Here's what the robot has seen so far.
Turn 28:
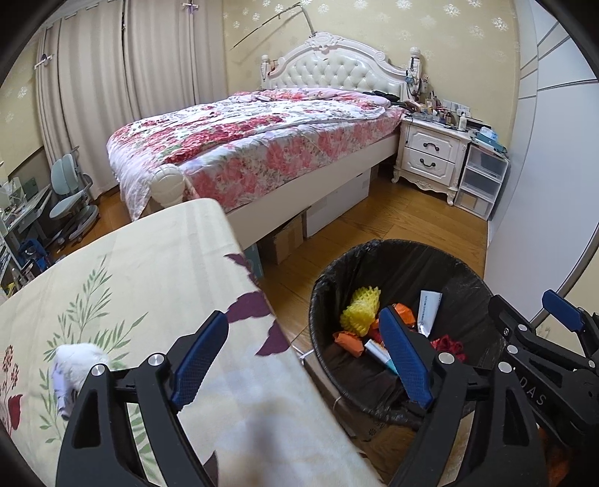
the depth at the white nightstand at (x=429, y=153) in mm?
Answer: 1355 mm
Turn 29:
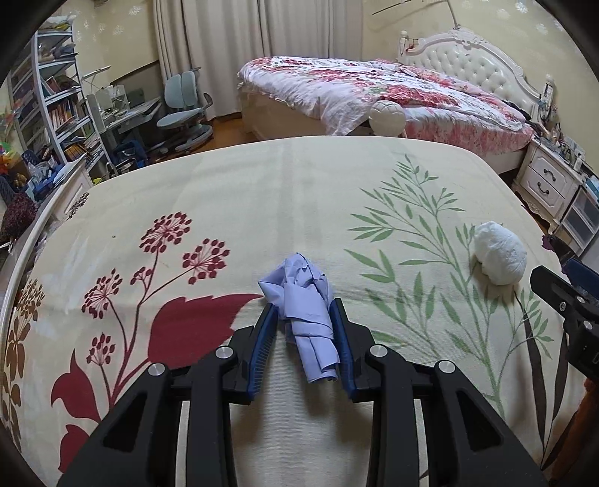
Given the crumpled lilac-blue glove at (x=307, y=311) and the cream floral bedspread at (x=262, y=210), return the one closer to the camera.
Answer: the crumpled lilac-blue glove
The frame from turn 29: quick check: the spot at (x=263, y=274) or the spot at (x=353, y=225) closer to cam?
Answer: the spot at (x=263, y=274)
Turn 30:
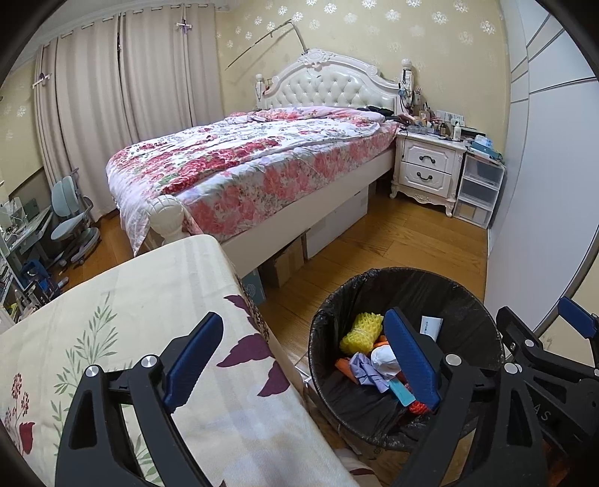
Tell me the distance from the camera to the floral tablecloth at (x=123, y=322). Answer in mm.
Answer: 201 mm
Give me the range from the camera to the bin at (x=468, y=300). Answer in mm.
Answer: 279 mm
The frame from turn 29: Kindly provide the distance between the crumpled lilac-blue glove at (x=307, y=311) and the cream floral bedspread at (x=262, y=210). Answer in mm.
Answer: 119 mm
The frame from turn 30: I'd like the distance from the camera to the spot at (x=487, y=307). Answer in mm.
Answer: 767 mm
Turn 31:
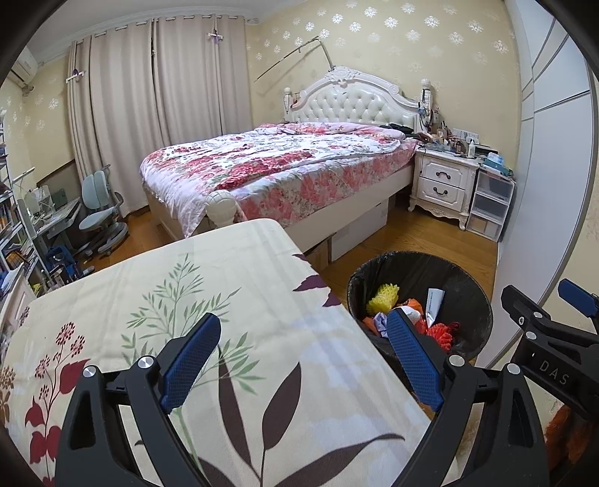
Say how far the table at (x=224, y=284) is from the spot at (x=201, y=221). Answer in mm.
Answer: 426 mm
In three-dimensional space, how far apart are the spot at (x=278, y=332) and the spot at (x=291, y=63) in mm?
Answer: 3272 mm
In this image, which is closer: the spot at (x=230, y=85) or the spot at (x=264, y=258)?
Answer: the spot at (x=264, y=258)
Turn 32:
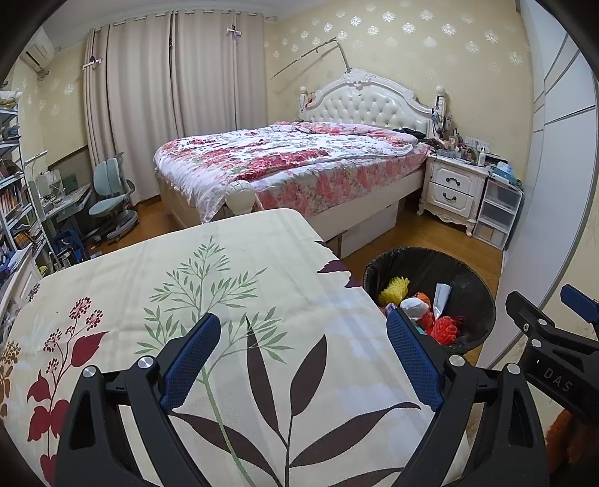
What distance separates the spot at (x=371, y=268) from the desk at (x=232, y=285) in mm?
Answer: 254 mm
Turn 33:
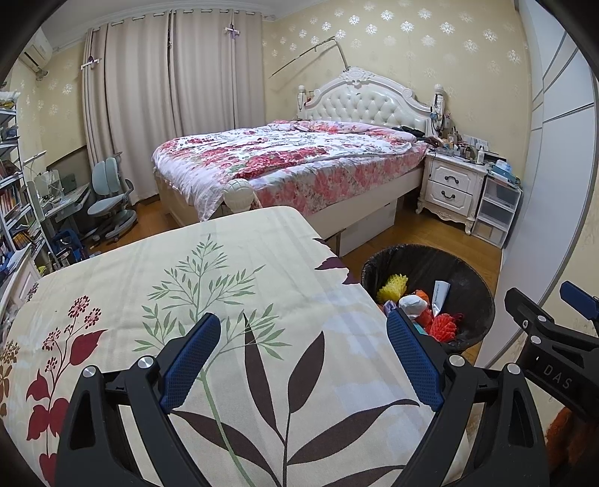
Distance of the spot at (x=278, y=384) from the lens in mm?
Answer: 183 mm
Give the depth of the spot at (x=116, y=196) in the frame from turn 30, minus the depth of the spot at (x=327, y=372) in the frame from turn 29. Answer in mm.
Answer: 704 mm
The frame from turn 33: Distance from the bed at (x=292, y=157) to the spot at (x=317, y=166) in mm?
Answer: 105 mm
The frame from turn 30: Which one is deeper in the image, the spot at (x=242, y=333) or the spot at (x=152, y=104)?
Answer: the spot at (x=152, y=104)
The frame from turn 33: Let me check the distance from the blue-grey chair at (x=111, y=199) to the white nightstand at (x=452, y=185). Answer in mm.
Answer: 3119 mm
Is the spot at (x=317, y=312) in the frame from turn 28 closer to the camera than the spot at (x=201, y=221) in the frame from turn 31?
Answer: yes
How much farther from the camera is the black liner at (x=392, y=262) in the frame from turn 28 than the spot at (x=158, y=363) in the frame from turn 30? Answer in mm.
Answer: 277 mm
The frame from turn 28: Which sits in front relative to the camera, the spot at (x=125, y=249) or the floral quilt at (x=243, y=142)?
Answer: the spot at (x=125, y=249)
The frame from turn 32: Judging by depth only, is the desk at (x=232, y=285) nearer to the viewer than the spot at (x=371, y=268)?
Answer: yes
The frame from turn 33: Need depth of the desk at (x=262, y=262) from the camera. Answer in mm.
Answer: 329 mm
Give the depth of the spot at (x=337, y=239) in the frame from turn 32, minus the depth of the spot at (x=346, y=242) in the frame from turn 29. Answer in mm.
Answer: 1066 mm
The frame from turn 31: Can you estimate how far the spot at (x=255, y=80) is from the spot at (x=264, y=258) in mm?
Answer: 3439 mm
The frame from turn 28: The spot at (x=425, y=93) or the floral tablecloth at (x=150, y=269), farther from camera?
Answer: the spot at (x=425, y=93)
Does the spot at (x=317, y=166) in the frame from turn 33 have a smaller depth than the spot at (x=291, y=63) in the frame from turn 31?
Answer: yes
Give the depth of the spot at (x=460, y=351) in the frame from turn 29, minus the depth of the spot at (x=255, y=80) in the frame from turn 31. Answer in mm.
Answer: -2510 mm
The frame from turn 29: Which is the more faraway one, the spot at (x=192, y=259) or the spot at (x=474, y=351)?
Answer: the spot at (x=192, y=259)
